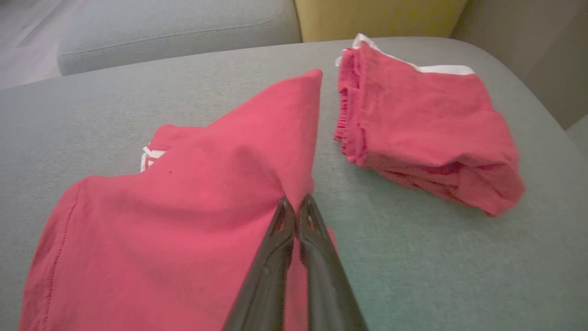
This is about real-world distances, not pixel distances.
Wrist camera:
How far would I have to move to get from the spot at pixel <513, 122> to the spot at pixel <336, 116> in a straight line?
about 8.1 inches
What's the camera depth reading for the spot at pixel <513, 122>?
about 9.8 inches
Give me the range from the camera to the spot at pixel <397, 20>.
about 16.1 inches
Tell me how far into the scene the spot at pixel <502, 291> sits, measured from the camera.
about 6.4 inches
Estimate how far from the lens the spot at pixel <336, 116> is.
about 9.6 inches
